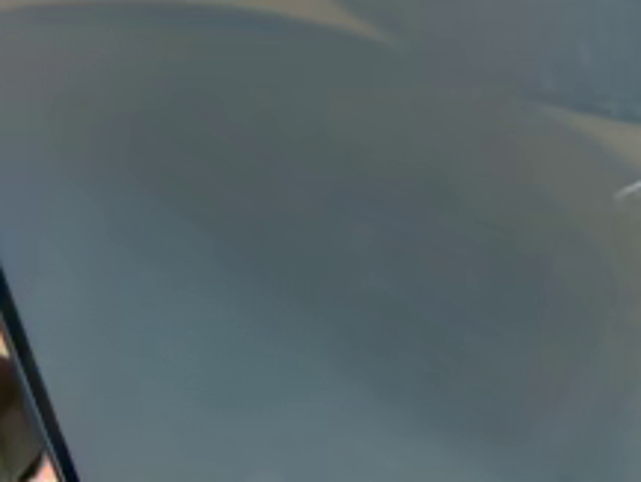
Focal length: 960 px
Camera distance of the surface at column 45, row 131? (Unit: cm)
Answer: 7.0 cm
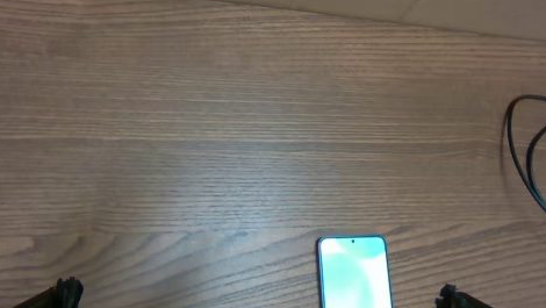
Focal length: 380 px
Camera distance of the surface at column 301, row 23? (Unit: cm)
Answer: 45.2 cm
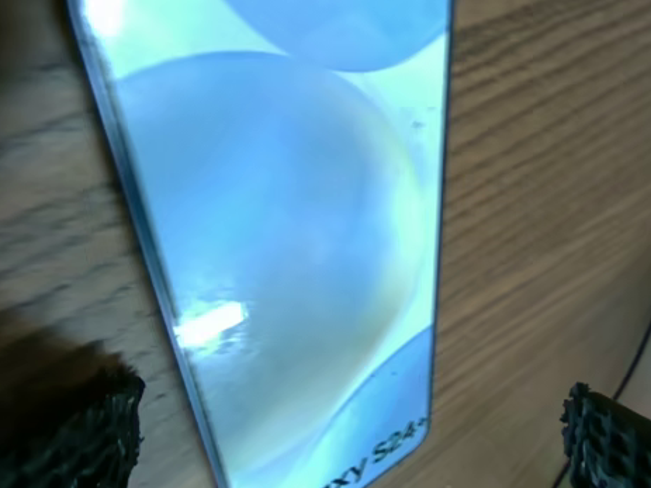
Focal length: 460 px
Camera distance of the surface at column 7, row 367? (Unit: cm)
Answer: 8.3 cm
